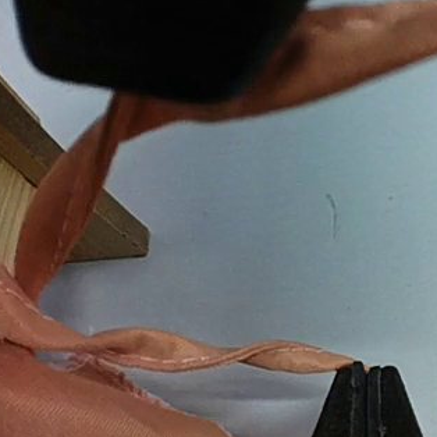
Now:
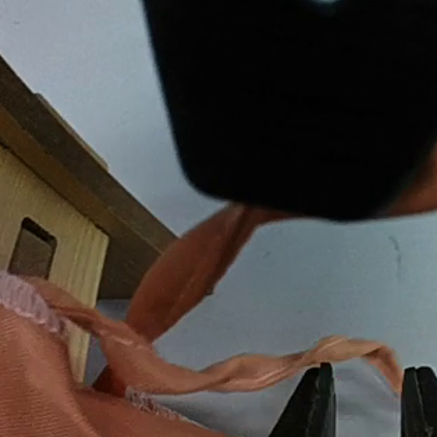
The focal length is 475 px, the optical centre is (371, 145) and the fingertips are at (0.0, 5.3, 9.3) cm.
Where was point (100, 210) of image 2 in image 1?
[28, 161]
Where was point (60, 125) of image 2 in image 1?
out of view
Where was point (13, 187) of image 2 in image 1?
out of view
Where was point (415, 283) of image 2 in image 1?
[351, 242]
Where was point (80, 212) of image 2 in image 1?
[9, 163]
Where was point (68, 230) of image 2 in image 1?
out of view
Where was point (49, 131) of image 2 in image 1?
out of view
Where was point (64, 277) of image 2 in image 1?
out of view
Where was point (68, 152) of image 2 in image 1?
out of view
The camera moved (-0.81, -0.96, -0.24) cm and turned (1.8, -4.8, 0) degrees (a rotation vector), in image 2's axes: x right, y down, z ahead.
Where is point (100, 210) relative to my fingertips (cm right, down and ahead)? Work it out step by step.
Match in image 1: (28, 161)
Lens distortion: too large to triangulate
Depth by eye: about 11.3 cm
Right of the camera: about -7.3 cm
Down from the camera: about 1.8 cm
From the fingertips = (right, down, depth) - fingertips = (-7.3, 1.8, 11.3) - (0.0, 5.3, 9.3) = (-7.3, -3.5, 2.0) cm
Would closing now pinch that exact spot? no
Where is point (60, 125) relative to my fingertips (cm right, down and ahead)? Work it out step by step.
Match in image 1: out of view, so can't triangulate
Depth by eye: about 9.7 cm
Right of the camera: about -7.5 cm
Down from the camera: about -0.5 cm
From the fingertips = (right, down, depth) - fingertips = (-7.5, -0.5, 9.7) - (0.0, 5.3, 9.3) = (-7.5, -5.8, 0.4) cm
Would closing now pinch that exact spot? no
